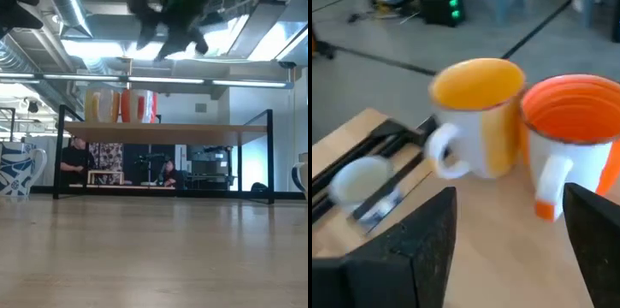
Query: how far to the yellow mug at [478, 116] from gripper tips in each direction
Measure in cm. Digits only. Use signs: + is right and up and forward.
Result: -1.5, 0.4, 13.5
